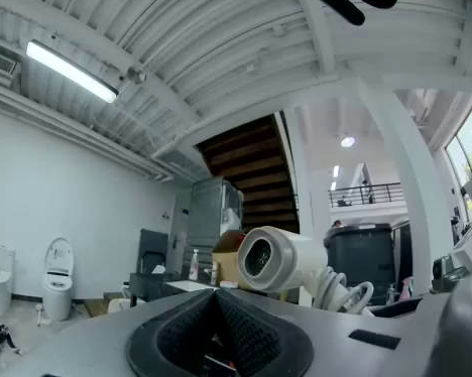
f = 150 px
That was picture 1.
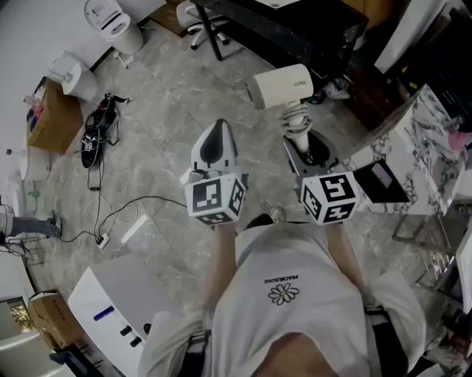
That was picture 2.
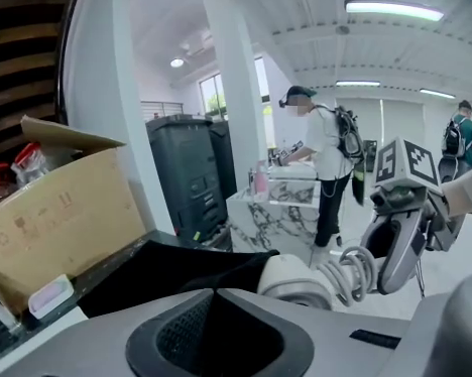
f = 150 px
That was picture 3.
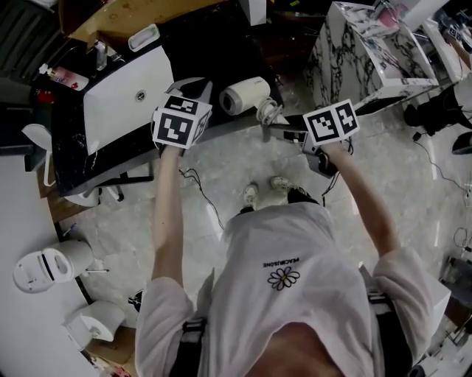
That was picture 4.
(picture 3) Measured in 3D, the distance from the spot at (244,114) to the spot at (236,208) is 0.8 m.
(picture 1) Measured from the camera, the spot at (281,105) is 1.6 m away.
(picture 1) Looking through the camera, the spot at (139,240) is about 2.2 m away.
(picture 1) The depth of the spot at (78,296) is 1.2 m.
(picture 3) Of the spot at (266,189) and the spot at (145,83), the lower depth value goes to the spot at (266,189).
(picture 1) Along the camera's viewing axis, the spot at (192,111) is 1.9 m out.
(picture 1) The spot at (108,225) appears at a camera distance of 1.9 m.
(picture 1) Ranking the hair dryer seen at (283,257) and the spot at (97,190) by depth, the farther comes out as the spot at (97,190).
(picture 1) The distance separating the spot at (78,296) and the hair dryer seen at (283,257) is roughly 2.9 m.
